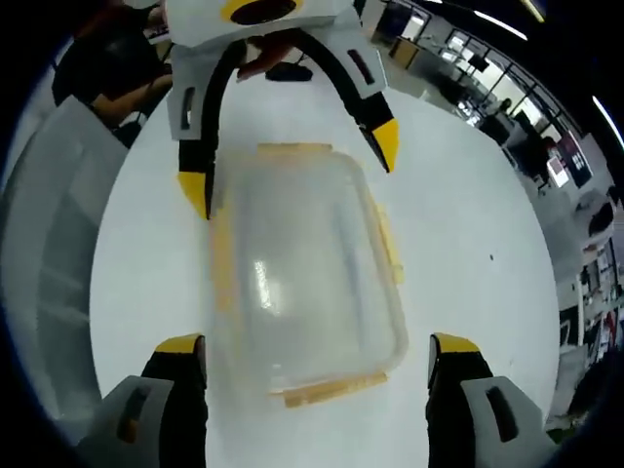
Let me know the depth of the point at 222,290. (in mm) 169
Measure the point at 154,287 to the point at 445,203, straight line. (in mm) 400
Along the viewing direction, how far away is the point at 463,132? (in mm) 460
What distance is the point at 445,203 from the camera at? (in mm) 280
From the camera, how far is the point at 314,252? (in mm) 200
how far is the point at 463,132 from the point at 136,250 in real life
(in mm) 805
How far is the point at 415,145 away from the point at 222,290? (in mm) 384
